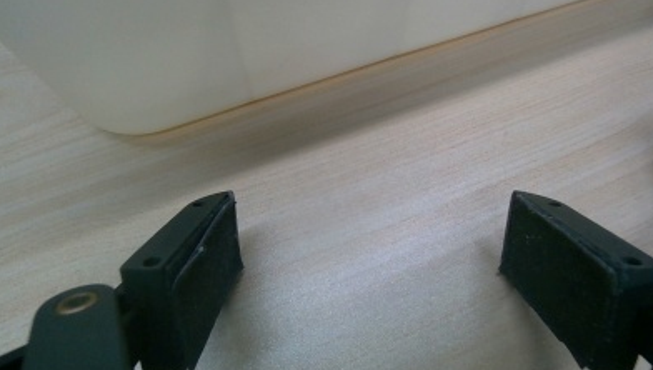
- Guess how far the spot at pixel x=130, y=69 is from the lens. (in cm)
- approximately 9.3cm
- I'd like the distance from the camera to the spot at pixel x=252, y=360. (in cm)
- approximately 9.0cm
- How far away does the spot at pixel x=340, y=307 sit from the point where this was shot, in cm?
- approximately 9.6cm
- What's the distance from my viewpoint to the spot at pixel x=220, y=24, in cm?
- approximately 9.1cm
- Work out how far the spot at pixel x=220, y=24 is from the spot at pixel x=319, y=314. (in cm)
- approximately 7.8cm
